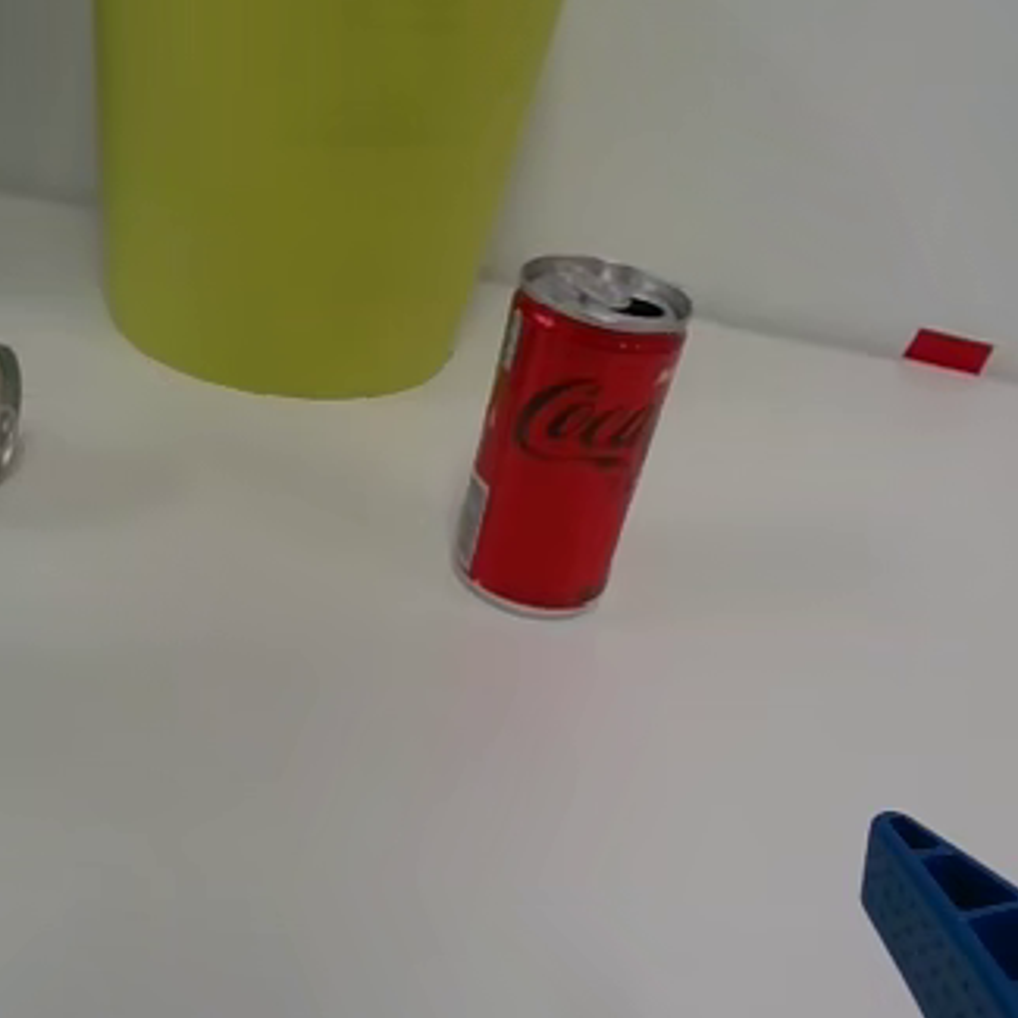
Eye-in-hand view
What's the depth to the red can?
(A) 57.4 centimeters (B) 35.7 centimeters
(B) 35.7 centimeters
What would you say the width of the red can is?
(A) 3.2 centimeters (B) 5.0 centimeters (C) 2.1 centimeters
(B) 5.0 centimeters
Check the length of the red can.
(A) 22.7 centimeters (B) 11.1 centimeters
(B) 11.1 centimeters
